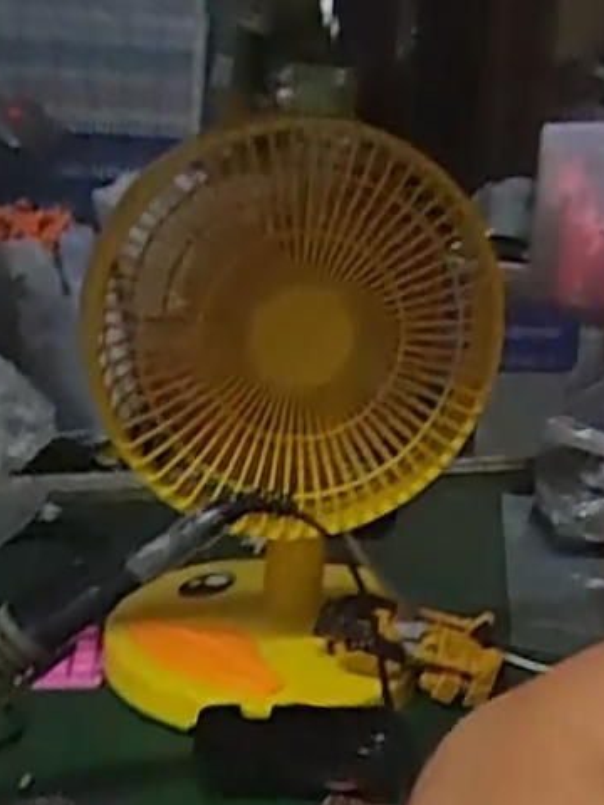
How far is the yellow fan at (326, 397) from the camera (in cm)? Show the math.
Endpoints: (266, 117), (266, 719)
Real size ≈ 34.7 cm
Size in pixels = 719 - 117 = 602 px
Focal length ≈ 1070 px
Depth = focal length × real size / size in pixels = 1070 × 34.7 / 602 = 61.7 cm
